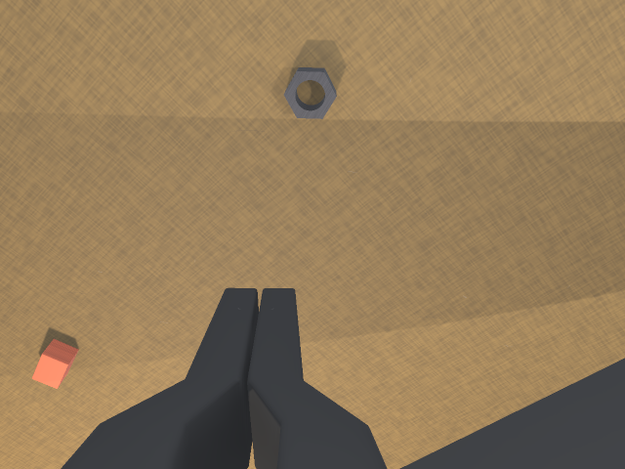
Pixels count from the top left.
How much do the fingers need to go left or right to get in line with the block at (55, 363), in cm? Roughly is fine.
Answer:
Left by 24cm.
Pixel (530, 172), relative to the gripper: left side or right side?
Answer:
Right.
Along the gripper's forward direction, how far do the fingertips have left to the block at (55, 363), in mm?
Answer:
~269mm.
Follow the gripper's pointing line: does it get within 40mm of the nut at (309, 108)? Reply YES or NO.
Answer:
YES.
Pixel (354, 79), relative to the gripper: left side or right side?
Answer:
Right.
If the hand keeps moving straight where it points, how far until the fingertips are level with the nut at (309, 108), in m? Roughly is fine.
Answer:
~0.27m.
